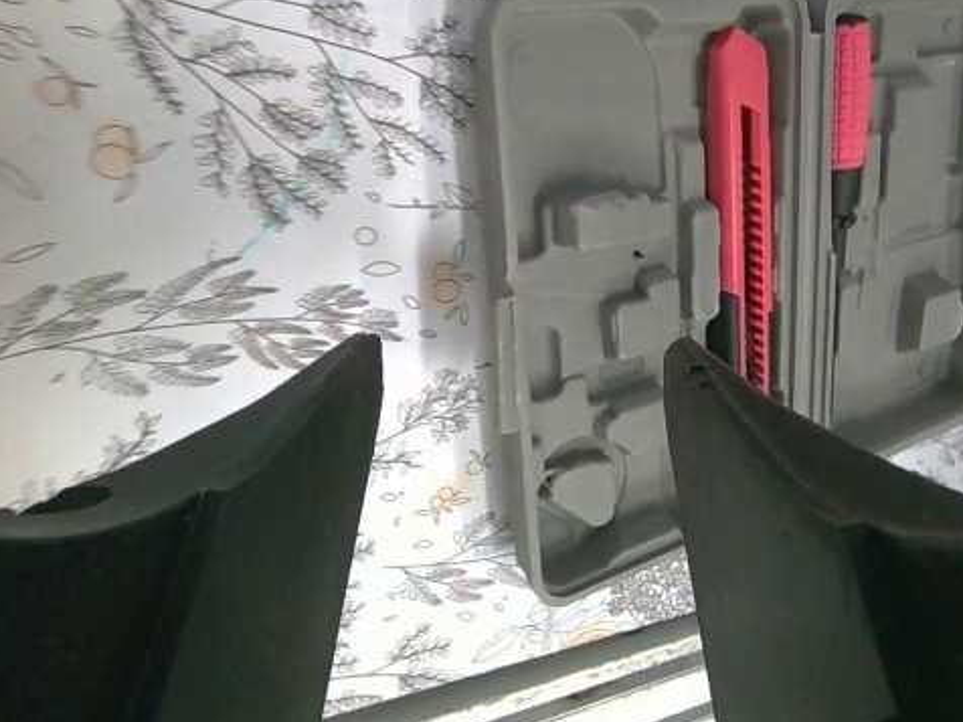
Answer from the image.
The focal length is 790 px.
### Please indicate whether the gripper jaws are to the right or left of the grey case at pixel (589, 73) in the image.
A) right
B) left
B)

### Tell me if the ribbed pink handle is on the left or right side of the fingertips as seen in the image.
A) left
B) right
B)

